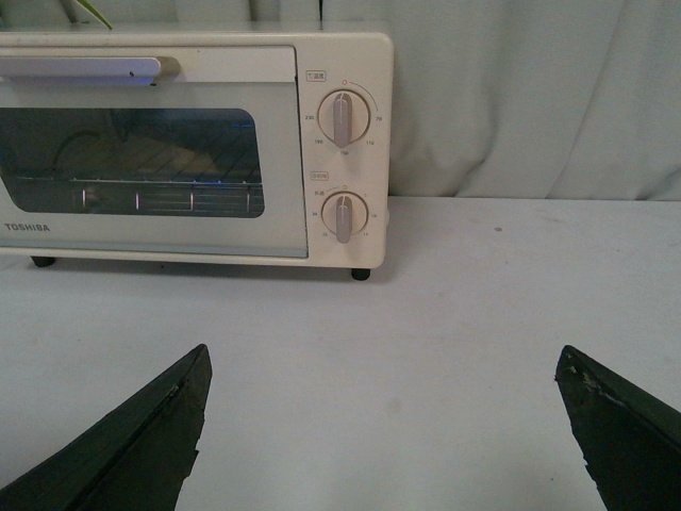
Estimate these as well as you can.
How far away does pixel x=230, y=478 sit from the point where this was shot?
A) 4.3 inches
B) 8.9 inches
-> B)
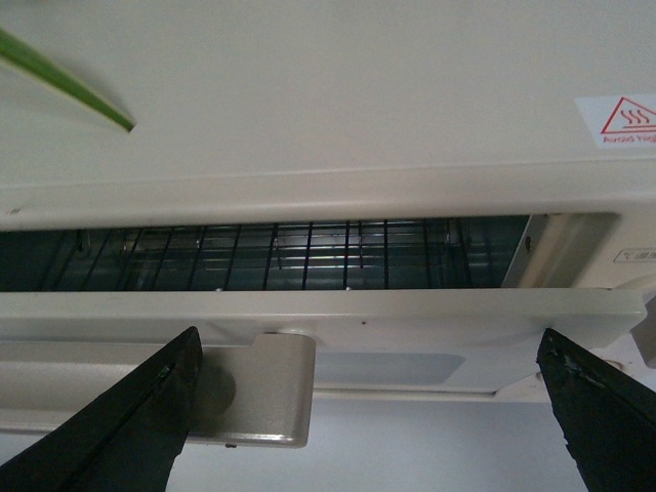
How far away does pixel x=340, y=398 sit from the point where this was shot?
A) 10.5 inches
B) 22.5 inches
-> A)
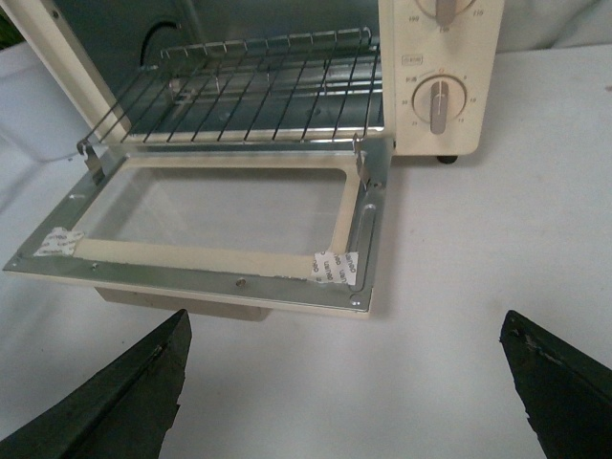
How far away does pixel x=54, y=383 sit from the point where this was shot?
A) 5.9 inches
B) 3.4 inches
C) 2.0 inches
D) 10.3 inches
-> D)
